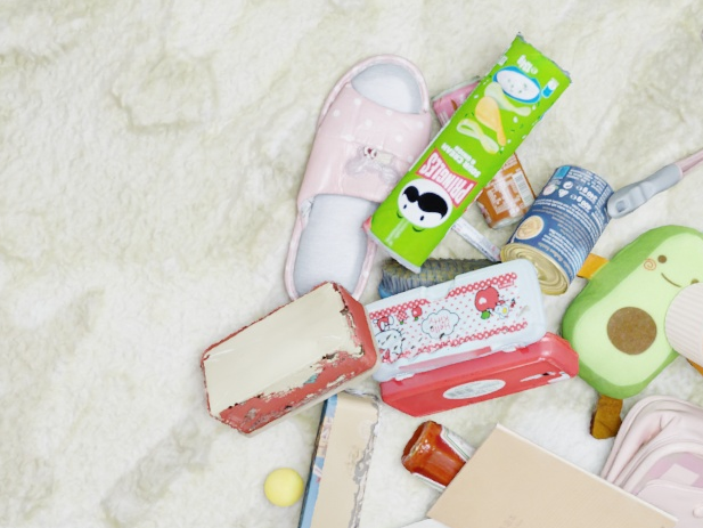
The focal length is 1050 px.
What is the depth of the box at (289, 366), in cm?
101.3
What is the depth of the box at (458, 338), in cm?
103.0
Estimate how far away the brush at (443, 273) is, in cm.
107.3
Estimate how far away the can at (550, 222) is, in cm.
102.4
